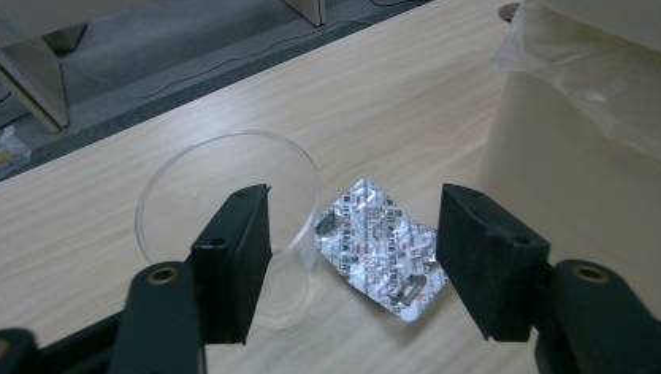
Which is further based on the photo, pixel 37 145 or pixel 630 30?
pixel 37 145

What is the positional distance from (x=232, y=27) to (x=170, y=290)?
73.30 inches

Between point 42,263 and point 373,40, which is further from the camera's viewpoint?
point 373,40

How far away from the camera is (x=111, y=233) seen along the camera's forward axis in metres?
0.24

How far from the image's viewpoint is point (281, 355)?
0.18 meters

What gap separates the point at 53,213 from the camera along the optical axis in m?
0.25

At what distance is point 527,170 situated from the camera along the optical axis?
167 millimetres

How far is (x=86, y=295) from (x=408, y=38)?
346mm

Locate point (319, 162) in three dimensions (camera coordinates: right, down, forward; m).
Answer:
(-0.008, -0.018, 0.259)

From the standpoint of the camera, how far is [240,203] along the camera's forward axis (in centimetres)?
9.0

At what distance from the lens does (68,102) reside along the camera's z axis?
4.700 feet

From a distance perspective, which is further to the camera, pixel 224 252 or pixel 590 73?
pixel 590 73

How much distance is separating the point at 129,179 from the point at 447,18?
0.35 meters

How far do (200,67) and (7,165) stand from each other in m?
0.79

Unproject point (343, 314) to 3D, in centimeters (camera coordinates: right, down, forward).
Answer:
(0.7, 7.1, 19.1)

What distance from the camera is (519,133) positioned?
0.525 ft

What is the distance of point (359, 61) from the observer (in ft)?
1.10

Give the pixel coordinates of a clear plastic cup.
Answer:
(287, 282)

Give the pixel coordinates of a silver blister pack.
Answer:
(382, 251)
